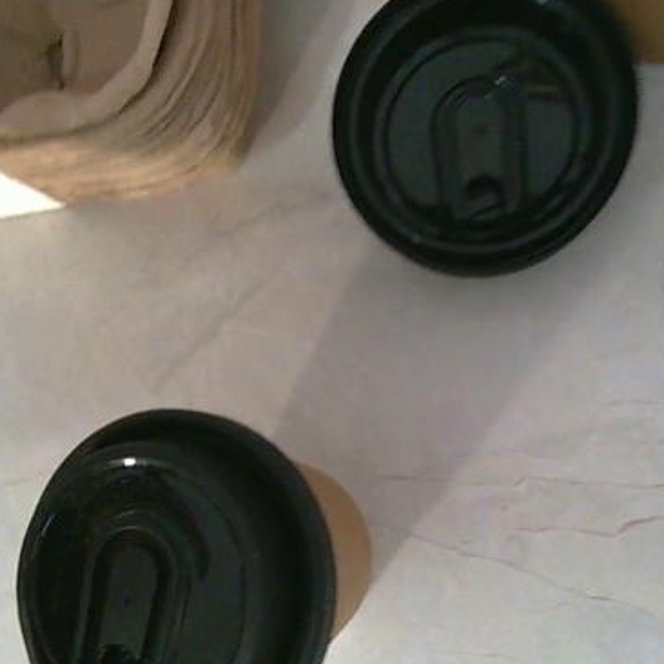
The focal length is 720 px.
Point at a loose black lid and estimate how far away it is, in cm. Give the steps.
Position in the image: (488, 122)
Edge pixels: (332, 126), (637, 126)
Size in the image = 637 - 332 = 305 px
Real size ≈ 9.0 cm
Depth = focal length × real size / size in the image = 720 × 9.0 / 305 = 21.2 cm
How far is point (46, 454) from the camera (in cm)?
31.2
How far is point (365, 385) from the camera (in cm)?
26.3
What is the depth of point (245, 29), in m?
0.239
